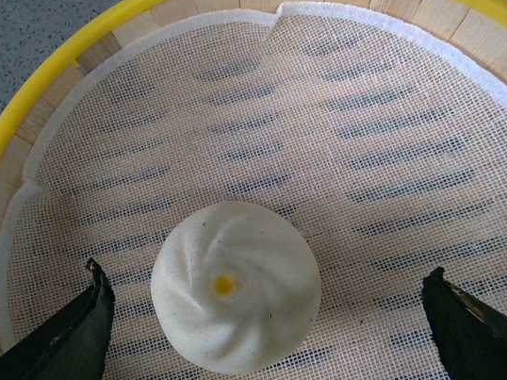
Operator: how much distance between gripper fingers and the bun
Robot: 0.011 m.
